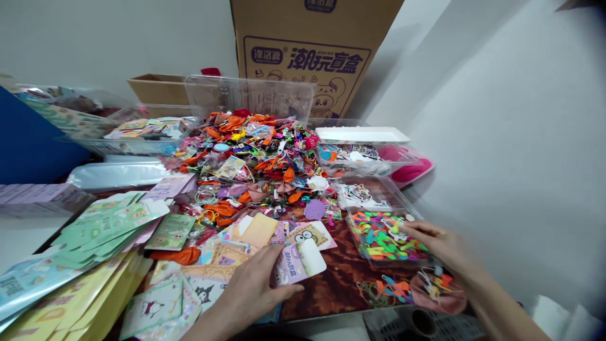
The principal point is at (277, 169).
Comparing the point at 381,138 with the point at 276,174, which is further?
the point at 381,138

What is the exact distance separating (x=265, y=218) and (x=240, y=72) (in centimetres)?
68.9

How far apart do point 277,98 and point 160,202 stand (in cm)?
65.7

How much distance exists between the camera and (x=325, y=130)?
64.8 centimetres

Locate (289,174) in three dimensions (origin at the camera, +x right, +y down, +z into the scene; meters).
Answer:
(0.036, 0.019, 0.442)

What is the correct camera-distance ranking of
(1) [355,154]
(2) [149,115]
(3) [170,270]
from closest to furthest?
(3) [170,270], (1) [355,154], (2) [149,115]

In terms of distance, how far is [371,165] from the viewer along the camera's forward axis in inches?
21.58

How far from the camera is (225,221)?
1.246 feet

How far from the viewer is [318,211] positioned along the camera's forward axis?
441mm

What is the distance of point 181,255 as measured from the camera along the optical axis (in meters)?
0.317

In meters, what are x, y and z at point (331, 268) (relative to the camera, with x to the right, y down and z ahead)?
(0.121, 0.293, 0.334)

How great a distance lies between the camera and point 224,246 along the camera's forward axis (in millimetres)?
333

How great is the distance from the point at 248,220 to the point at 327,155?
39.2cm

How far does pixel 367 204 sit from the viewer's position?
1.564 feet

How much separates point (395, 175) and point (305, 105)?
2.333ft

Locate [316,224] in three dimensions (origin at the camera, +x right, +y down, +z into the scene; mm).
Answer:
(107, 202, 411)

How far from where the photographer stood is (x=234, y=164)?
46.4cm

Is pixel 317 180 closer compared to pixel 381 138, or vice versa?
pixel 317 180

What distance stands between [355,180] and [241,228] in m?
0.481

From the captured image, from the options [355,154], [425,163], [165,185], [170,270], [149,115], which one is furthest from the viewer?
[149,115]

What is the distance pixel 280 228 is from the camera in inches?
15.00

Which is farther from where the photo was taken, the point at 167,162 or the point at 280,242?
the point at 167,162

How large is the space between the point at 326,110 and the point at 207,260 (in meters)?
0.896
